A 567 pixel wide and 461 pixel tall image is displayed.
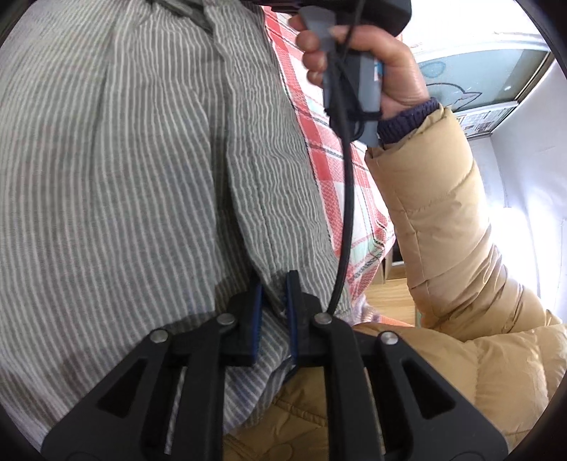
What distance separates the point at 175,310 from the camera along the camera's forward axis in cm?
8.5

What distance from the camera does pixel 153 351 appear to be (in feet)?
0.200

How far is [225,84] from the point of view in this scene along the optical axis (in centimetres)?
12.0

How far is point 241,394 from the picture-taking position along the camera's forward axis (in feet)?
0.306

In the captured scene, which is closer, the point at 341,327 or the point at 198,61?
the point at 341,327

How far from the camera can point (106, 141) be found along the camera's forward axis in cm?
6.7

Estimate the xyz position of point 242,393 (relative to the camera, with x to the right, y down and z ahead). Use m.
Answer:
(-0.019, 0.091, 0.094)

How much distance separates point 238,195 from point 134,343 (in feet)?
0.296

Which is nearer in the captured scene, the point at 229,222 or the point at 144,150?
the point at 144,150

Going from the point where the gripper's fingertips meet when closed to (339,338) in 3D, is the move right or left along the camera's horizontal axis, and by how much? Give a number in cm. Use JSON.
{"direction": "right", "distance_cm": 2.3}

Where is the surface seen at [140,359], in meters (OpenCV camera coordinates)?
(-0.050, 0.048, 0.057)

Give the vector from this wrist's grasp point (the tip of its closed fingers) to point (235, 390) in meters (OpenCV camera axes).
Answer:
(-0.023, 0.055, -0.037)

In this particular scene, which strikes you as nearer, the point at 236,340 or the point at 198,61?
the point at 236,340

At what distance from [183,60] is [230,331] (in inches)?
6.31

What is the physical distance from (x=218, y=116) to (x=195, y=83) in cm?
3.1

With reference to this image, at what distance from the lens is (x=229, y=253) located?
0.116m

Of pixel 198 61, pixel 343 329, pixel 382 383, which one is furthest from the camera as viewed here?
pixel 198 61

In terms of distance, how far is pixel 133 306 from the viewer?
72 millimetres

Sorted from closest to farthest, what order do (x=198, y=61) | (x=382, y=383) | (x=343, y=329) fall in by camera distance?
(x=382, y=383)
(x=343, y=329)
(x=198, y=61)

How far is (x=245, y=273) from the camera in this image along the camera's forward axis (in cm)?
11.8

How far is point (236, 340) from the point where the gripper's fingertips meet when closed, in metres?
0.058

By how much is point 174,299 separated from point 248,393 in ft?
0.222

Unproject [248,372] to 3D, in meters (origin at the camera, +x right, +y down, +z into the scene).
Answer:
(-0.016, 0.079, 0.099)

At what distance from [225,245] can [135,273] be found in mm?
52

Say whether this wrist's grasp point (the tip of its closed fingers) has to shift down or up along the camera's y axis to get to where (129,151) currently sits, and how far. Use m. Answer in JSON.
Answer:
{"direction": "up", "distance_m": 0.068}

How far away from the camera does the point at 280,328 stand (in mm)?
114
